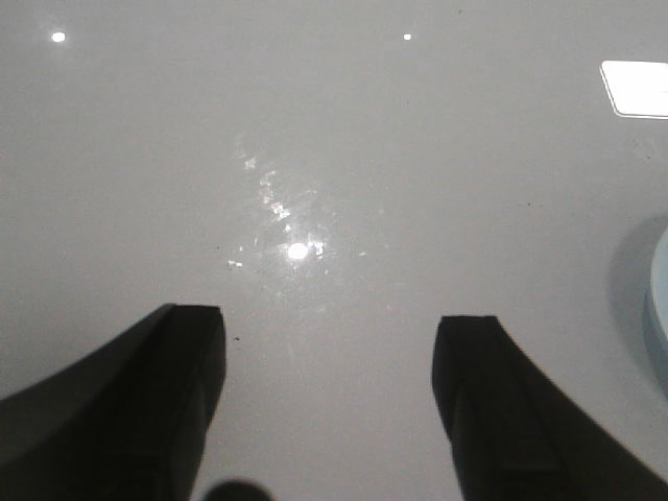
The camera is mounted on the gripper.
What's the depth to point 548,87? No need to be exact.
46 cm
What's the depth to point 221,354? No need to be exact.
11 cm
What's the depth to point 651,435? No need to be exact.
30 cm
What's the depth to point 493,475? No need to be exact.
7 cm
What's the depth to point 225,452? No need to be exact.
29 cm
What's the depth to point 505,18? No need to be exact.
51 cm
